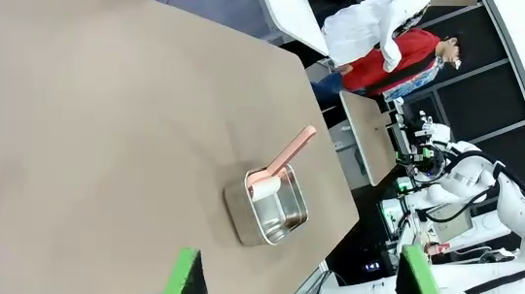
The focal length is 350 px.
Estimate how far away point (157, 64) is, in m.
0.518
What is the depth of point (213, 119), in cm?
60.7
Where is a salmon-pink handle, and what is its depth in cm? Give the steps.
Position in the image: (307, 133)
Edges: (269, 173), (313, 127)
Apparent size = √((313 − 269)² + (173 − 127)²) = 64 px
True size ≈ 10.5 cm
Distance from the camera = focal length × true size ÷ apparent size = 350 × 10.5 ÷ 64 = 57.4 cm
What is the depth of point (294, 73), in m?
1.065
